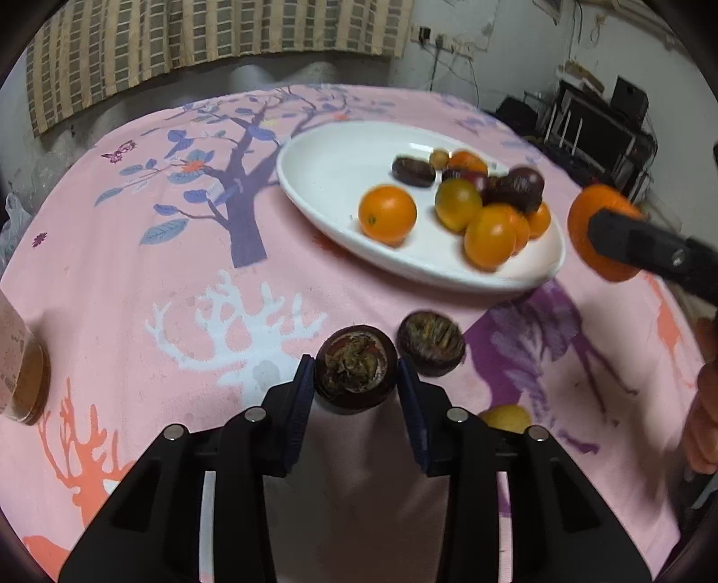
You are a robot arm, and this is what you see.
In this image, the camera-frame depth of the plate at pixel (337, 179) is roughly 22.8 cm.
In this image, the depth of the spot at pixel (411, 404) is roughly 9.1 cm.
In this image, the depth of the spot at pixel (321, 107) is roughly 38.0 cm.
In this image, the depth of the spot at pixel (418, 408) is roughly 8.4 cm.
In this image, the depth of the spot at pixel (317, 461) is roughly 10.5 cm.
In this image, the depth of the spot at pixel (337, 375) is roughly 10.8 cm.
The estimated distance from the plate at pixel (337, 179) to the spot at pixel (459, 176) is 10.8 cm.
